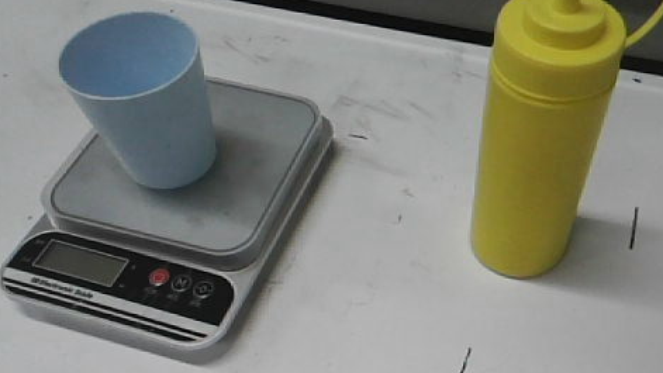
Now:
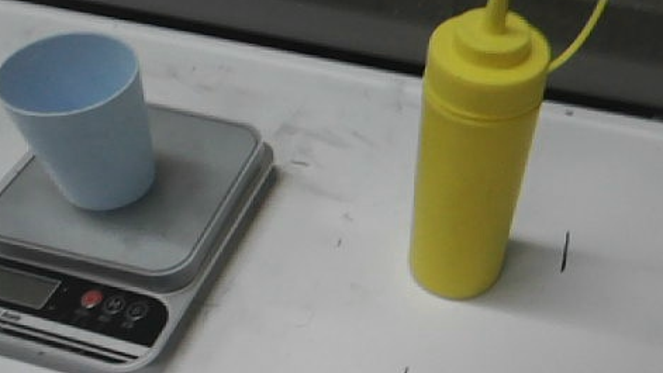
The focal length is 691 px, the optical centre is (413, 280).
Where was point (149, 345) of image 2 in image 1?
[217, 323]
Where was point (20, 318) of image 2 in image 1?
[92, 296]
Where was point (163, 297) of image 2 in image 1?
[229, 275]
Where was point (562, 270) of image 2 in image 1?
[630, 248]
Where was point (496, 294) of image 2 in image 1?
[561, 273]
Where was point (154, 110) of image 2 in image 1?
[212, 85]
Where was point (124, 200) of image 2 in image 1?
[188, 179]
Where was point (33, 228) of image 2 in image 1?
[101, 207]
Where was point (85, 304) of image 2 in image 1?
[153, 282]
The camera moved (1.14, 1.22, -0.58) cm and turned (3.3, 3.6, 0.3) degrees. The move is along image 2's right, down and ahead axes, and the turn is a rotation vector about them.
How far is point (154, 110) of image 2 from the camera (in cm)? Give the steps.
Same point in image 1: (212, 85)
Lens distortion: small
Without the rotation = (212, 85) rotated by (-3.3, -3.6, -0.3) degrees = (166, 125)
Shift in y = 125 − 110 = 15 px
Pixels from centre = 125 − 280 = -155 px
Depth = (focal length × move down − pixels from centre × move ahead) ÷ shift = (691 × 1.22 − (-155) × (-0.58)) ÷ 15 = (843.02 − 89.9) ÷ 15 = 753.12 ÷ 15 = 50.2 cm
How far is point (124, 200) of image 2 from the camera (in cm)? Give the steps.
Same point in image 1: (188, 179)
Lens distortion: small
Without the rotation = (188, 179) rotated by (-3.3, -3.6, -0.3) degrees = (140, 219)
Shift in y = 219 − 200 = 19 px
Pixels from centre = 219 − 280 = -61 px
Depth = (focal length × move down − pixels from centre × move ahead) ÷ shift = (691 × 1.22 − (-61) × (-0.58)) ÷ 19 = (843.02 − 35.38) ÷ 19 = 807.64 ÷ 19 = 42.5 cm
